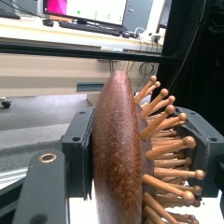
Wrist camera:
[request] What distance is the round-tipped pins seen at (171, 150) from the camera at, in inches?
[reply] 3.4 inches
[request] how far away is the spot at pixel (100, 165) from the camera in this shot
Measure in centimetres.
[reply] 7.6 centimetres
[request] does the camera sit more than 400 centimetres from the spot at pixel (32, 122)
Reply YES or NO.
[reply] NO
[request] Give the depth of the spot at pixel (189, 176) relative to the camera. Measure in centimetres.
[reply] 8.4 centimetres
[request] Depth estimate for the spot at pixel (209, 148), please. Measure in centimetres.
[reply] 8.0 centimetres
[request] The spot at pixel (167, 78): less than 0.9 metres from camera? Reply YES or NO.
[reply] NO
